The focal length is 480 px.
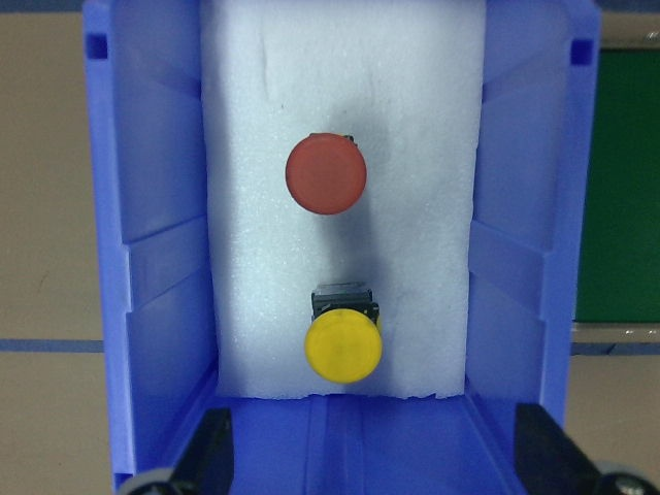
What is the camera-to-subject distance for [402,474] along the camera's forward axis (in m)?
0.247

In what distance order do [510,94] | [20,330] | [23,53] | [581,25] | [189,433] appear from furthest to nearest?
[20,330]
[23,53]
[189,433]
[510,94]
[581,25]

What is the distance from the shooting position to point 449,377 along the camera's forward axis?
31.5 cm

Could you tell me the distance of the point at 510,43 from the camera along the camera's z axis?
0.244 metres

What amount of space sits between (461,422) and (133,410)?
0.192 metres

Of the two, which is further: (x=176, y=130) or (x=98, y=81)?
(x=176, y=130)

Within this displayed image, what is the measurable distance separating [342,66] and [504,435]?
0.741 ft

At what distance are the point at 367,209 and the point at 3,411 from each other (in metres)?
0.312

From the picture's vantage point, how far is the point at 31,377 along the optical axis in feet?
1.150

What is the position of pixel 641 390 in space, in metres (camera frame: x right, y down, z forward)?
(0.225, 0.105, 0.347)

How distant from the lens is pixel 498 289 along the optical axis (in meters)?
0.259

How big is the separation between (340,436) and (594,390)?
199 millimetres

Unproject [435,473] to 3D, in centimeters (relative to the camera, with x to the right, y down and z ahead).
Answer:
(5.3, 11.8, 24.8)

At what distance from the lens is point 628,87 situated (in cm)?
27.2

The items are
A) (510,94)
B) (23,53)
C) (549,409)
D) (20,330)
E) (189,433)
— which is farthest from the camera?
(20,330)

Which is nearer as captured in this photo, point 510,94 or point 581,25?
point 581,25

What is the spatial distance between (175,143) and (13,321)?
203 millimetres

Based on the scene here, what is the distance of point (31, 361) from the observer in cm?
34.8

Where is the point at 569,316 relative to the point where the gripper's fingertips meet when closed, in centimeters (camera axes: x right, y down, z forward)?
(8.7, -2.9, 3.9)

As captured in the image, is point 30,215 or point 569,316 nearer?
point 569,316

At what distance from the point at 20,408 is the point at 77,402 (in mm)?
45

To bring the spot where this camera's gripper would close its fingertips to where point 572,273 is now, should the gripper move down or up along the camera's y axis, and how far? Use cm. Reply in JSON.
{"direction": "up", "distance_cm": 4.7}

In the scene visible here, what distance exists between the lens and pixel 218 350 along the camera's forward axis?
0.327m

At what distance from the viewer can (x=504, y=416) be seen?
254 millimetres

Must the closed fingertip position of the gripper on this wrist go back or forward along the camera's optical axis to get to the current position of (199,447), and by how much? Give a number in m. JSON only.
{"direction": "back", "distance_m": 0.038}

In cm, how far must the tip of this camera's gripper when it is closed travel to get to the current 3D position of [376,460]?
11.4

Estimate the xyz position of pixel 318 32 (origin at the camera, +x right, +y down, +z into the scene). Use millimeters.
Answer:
(-10, -125, 279)
